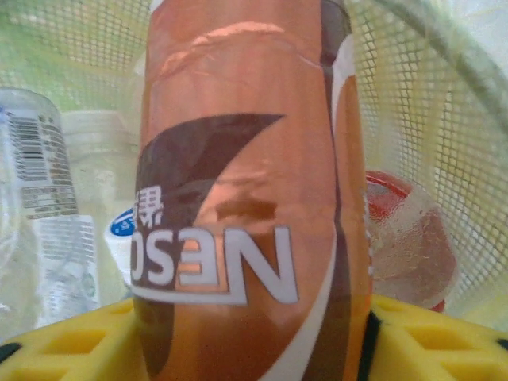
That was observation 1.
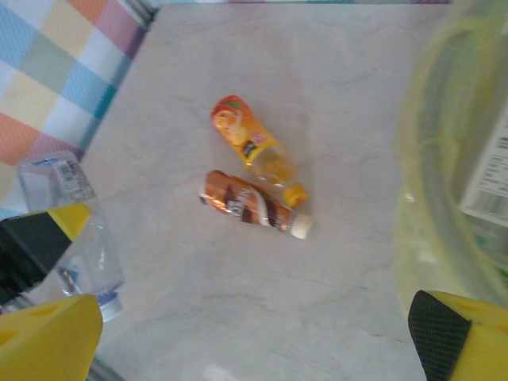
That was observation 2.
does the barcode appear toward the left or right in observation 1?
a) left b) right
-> a)
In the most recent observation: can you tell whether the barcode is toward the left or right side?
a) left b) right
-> b)
